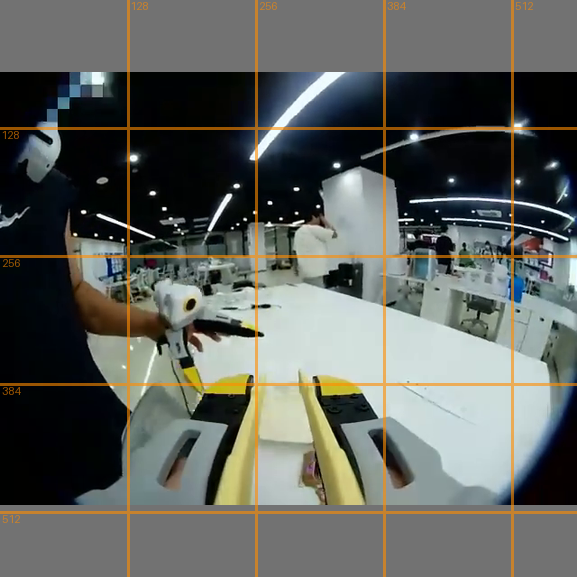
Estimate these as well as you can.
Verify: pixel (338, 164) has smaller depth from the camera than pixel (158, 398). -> No
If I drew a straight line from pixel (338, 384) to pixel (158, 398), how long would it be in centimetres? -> Roughly 45 cm in a straight line.
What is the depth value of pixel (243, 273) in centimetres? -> 590 cm.
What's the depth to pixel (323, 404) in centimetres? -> 7 cm or so.
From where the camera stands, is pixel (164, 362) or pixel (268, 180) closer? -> Pretty sure it's pixel (164, 362).
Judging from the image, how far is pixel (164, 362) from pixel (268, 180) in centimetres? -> Approximately 380 cm.
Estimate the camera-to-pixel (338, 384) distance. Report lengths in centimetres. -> I'd estimate 9 cm.
